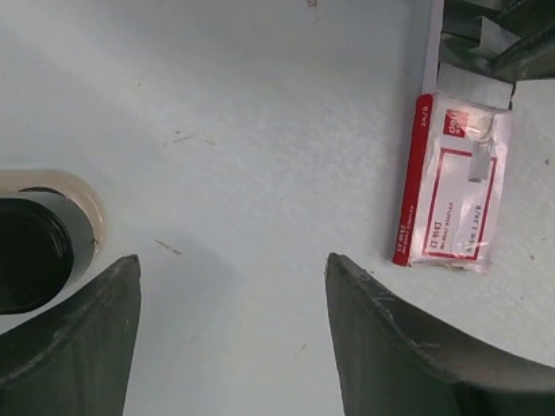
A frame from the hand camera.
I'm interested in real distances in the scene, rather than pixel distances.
Between the spot at pixel 111,231 and the spot at pixel 247,56, the distance is 80 mm.
The image puts the spot at pixel 111,231 at a depth of 181 mm.
The spot at pixel 277,169 sits 199 mm from the camera.
From the viewpoint of this photo, the spot at pixel 517,112 is 234 mm away.
